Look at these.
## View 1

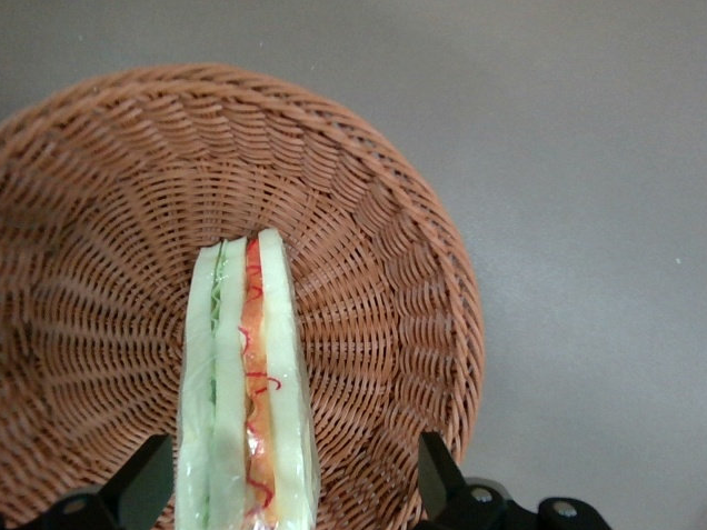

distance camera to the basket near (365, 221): 250 mm.
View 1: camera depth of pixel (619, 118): 278 mm.
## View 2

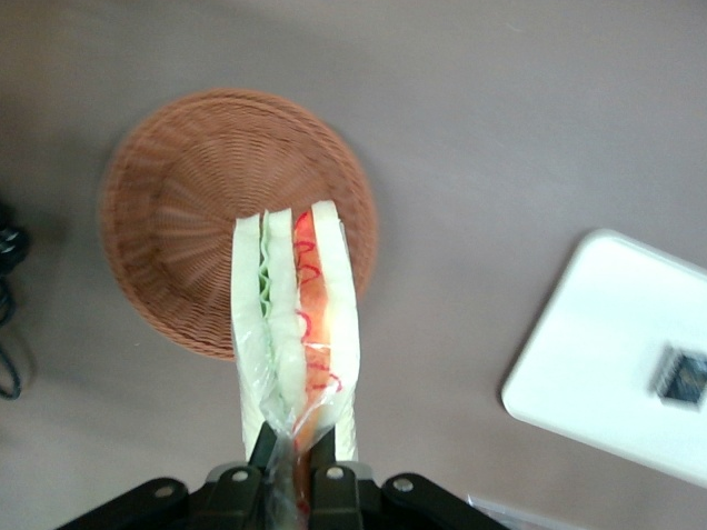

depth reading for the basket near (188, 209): 493 mm.
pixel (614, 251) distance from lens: 523 mm.
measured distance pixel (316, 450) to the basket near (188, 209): 421 mm.
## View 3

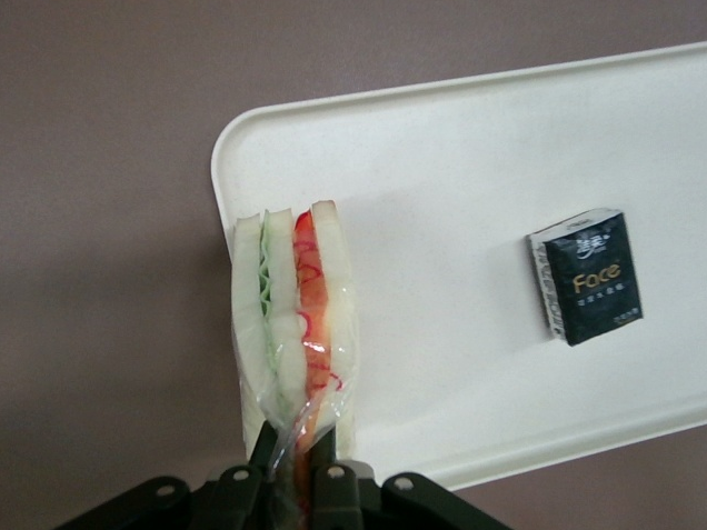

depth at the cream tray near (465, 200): 271 mm.
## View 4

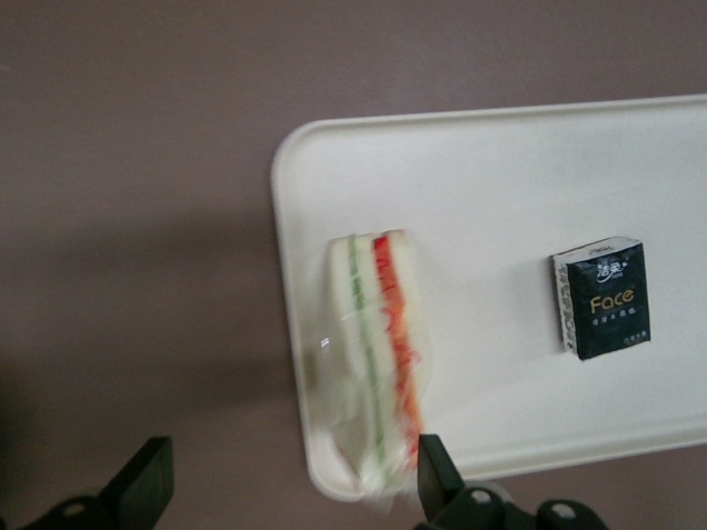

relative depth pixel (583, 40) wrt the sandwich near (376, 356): 42 mm.
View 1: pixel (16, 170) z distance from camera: 211 mm.
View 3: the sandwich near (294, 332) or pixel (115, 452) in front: The sandwich near (294, 332).
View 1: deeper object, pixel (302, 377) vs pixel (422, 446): Pixel (302, 377).
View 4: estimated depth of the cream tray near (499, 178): 289 mm.
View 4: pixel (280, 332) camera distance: 294 mm.
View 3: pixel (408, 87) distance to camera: 250 mm.
